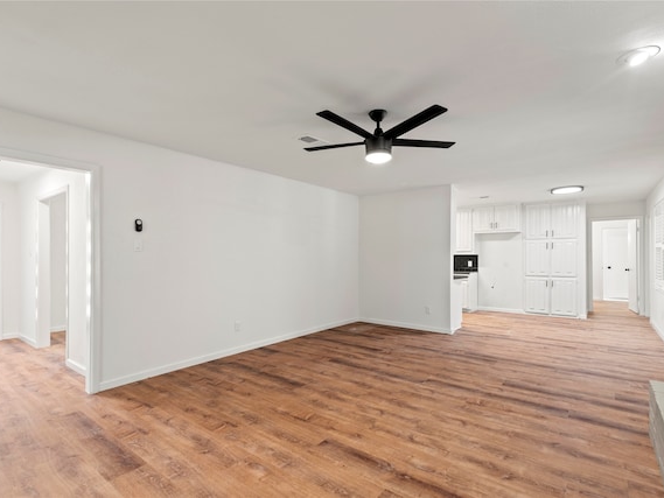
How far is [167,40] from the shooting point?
75.8 inches

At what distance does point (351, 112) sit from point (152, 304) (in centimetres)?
284

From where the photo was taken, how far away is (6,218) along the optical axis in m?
5.67

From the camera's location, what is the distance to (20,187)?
568cm

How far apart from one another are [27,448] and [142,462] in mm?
907

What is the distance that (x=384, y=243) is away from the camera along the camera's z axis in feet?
21.4

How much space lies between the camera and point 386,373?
3.84 meters

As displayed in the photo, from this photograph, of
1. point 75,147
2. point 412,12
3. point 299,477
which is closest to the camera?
point 412,12

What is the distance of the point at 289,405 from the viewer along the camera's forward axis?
3.05 metres

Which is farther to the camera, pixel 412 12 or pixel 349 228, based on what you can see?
pixel 349 228

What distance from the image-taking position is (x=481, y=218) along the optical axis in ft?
26.9

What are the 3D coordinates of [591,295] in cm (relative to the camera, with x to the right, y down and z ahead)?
(596, 107, 797)

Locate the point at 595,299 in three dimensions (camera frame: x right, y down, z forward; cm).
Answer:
(749, 142, 984)

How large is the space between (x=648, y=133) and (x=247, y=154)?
4.06 m

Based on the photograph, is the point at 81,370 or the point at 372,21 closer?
the point at 372,21

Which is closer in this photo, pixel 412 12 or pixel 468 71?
pixel 412 12

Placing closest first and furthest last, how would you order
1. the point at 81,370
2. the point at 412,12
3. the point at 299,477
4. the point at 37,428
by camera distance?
the point at 412,12
the point at 299,477
the point at 37,428
the point at 81,370

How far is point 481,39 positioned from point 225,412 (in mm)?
3166

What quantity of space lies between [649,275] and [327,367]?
23.6 feet

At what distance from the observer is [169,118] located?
3046 mm

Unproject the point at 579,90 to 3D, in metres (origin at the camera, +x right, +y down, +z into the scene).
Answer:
(1.73, -1.11, 2.42)

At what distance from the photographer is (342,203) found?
653cm

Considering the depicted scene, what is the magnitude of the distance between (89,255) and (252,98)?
7.27 ft
